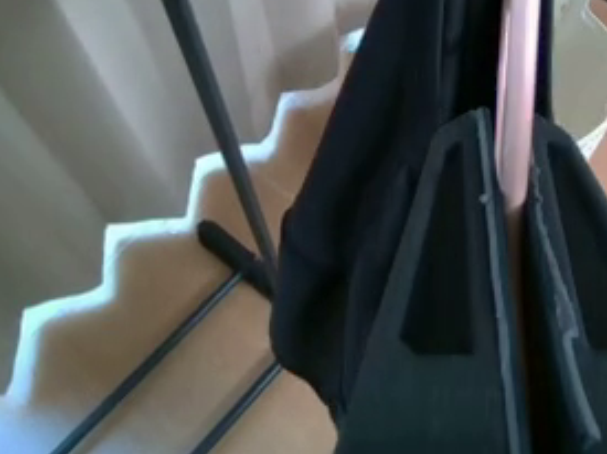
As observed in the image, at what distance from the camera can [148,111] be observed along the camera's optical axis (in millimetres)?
1157

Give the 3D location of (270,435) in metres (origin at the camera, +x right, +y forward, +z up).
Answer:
(-0.045, 1.189, -0.326)

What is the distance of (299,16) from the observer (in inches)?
46.83

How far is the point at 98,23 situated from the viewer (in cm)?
96.0

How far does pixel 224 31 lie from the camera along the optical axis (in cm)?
108.6

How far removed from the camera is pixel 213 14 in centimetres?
103.8

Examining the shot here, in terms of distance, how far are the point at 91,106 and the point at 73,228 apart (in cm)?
26.0

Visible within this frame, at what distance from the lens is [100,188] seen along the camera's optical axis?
4.053 ft

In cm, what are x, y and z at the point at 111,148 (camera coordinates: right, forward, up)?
(-28.3, 115.8, 12.2)

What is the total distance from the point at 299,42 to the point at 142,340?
0.569 m

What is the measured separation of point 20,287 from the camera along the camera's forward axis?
122.0 cm

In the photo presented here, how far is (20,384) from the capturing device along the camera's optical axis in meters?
1.288

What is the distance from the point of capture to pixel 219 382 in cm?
124.0

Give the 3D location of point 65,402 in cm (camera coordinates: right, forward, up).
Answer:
(-36.7, 126.1, -27.6)
